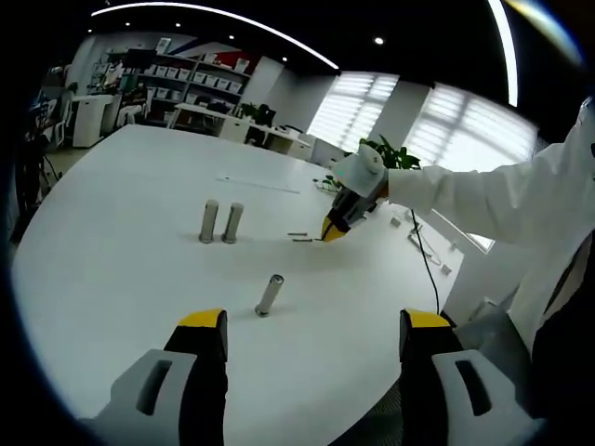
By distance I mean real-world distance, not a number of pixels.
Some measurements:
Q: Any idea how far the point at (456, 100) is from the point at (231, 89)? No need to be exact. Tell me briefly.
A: I'd say 4.55 metres.
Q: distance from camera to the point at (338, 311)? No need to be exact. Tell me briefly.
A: Close to 0.28 metres.
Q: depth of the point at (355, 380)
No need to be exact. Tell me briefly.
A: Maybe 0.18 metres.
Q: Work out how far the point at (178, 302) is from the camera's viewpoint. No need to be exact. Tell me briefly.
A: I'd say 0.17 metres.
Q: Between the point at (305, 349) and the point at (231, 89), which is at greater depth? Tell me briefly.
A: The point at (231, 89) lies farther out.
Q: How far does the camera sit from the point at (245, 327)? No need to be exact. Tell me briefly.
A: Its depth is about 0.19 metres.
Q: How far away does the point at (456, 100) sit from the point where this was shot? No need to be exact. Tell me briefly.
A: 1.69 metres or so.
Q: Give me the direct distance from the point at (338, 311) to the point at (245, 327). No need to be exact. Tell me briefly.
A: Roughly 0.14 metres in a straight line.
